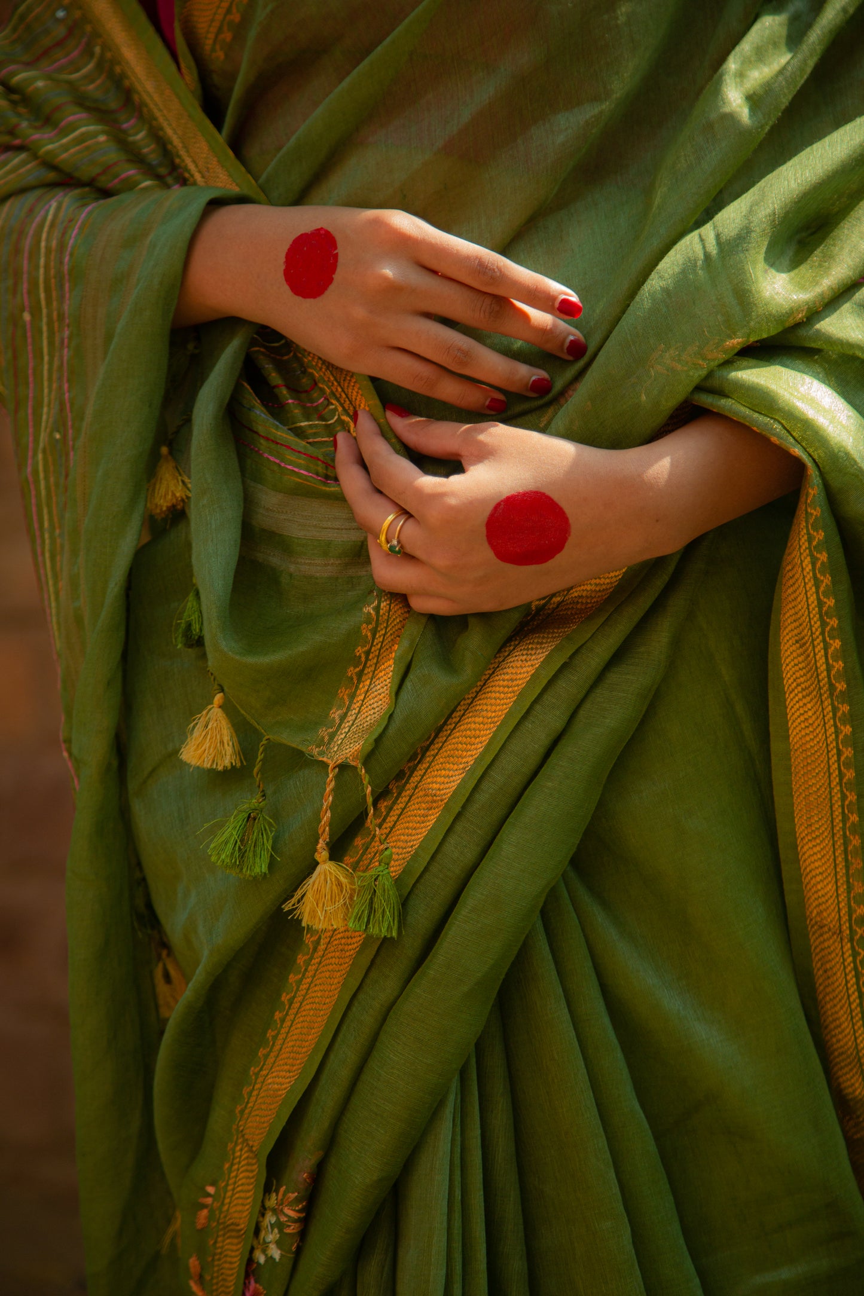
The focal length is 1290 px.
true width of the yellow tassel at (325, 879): 23 millimetres
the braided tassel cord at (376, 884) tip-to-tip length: 76 millimetres
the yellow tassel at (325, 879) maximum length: 75 millimetres
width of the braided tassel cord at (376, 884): 17 millimetres
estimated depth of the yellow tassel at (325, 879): 581 millimetres
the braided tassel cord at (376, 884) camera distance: 576 millimetres
